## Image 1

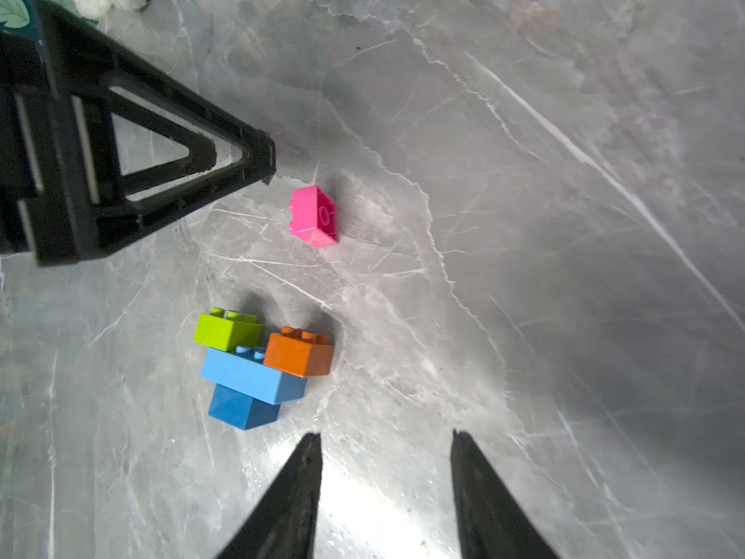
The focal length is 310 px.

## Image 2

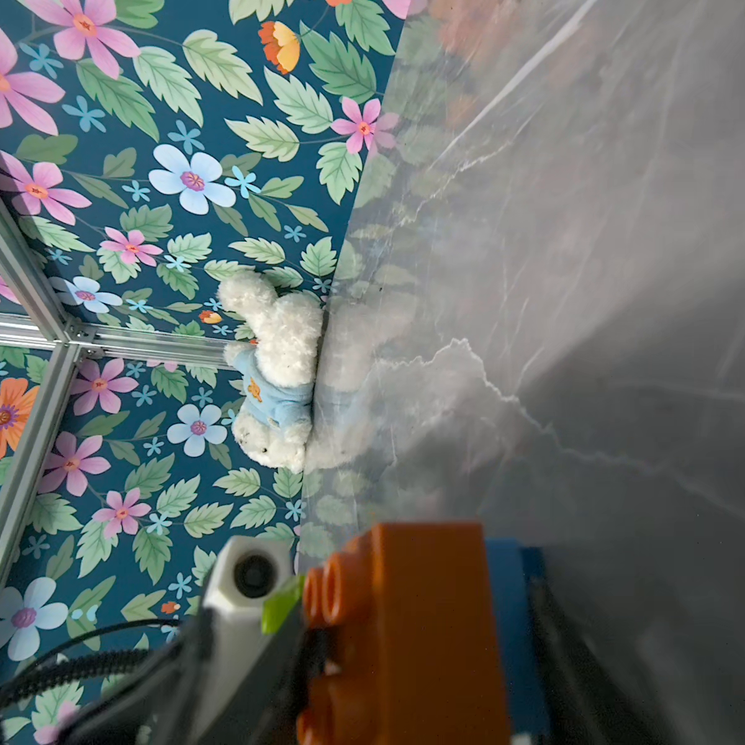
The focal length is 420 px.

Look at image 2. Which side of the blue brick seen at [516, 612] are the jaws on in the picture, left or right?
left
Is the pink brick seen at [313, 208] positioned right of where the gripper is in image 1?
no
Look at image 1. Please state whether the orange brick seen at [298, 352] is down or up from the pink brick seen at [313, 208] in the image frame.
down
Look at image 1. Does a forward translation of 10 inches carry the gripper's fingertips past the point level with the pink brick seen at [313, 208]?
yes
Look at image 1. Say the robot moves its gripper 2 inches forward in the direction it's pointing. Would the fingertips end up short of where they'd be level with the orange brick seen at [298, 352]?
yes
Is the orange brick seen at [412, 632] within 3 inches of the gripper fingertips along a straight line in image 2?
yes
